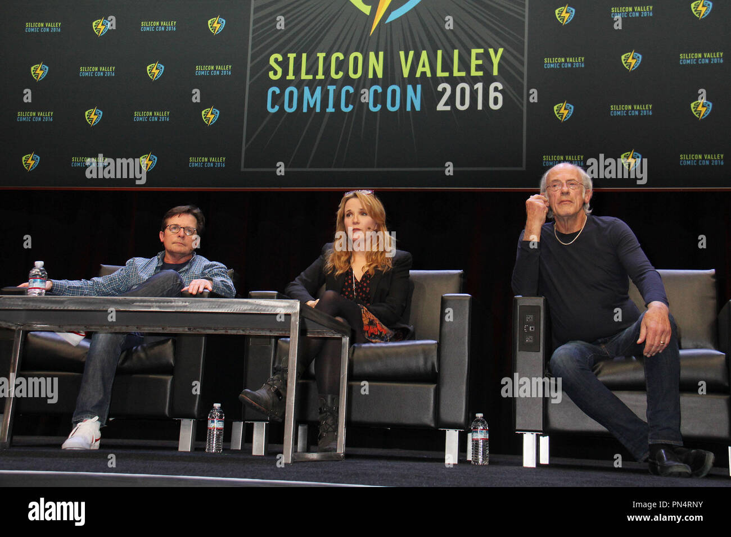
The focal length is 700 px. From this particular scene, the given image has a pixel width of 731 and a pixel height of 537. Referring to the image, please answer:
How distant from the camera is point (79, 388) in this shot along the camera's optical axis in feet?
8.87

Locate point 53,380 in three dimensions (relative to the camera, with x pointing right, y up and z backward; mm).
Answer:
(-1235, -443, -2785)

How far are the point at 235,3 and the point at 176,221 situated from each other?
5.21 feet

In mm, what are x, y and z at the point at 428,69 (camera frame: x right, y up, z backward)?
(325, 1034, -3654)

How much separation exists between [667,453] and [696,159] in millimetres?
1836

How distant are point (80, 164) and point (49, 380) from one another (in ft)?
4.94

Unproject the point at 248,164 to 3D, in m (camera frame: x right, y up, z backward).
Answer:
(-0.61, 0.55, -3.71)

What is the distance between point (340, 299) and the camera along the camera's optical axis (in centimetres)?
258

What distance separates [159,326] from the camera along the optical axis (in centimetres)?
218

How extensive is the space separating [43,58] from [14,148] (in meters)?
0.56

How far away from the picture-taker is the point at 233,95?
3826mm

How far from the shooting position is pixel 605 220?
2664 mm

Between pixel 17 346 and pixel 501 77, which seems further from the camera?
pixel 501 77

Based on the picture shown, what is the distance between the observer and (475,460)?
8.57ft

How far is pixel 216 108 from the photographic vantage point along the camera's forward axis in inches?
150

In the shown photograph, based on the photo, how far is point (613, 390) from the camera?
2352 millimetres

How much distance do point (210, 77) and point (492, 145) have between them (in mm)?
1588

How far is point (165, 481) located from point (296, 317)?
0.67m

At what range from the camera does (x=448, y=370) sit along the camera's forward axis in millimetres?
2539
